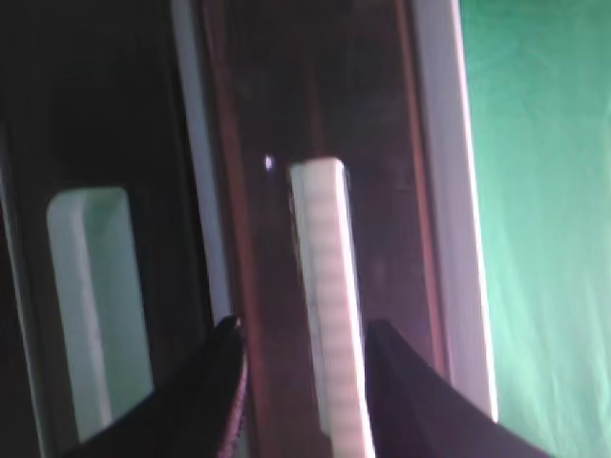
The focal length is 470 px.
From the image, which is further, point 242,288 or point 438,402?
point 242,288

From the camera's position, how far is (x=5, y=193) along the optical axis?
7.88 inches

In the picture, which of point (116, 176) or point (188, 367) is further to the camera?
point (116, 176)

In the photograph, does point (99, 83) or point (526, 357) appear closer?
point (99, 83)

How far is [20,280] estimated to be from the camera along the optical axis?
0.20 metres

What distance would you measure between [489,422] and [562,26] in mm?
373

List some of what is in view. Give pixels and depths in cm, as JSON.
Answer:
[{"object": "white handle", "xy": [325, 287], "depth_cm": 14.7}]

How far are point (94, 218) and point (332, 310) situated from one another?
0.09 m

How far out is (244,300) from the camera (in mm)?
177

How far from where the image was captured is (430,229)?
16.7cm

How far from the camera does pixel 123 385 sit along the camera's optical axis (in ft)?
0.56

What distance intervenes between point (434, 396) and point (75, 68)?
7.14 inches

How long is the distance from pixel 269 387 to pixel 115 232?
82 millimetres

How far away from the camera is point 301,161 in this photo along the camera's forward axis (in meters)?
0.17

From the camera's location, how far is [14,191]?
199mm

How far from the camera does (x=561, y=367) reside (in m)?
0.38

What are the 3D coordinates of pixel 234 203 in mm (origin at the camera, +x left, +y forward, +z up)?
(28, 176, 3)

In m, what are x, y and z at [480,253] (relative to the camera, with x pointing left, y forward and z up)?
(-0.061, 0.167, -0.015)
